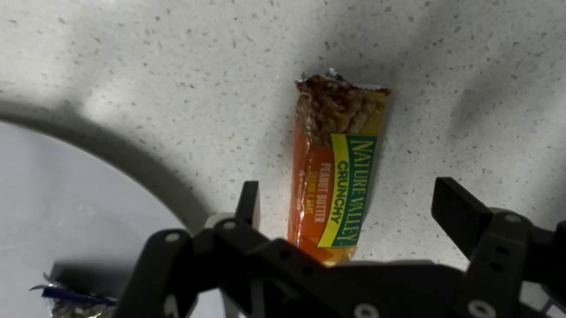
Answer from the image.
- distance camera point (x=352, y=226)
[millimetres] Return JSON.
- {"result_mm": 180}
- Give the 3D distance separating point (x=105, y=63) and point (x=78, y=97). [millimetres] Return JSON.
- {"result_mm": 23}
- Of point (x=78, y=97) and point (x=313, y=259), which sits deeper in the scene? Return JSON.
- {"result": "point (x=78, y=97)"}
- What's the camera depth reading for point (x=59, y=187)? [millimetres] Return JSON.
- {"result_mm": 174}
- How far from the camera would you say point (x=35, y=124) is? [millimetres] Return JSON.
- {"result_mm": 167}
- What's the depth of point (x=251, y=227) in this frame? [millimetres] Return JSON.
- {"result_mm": 111}
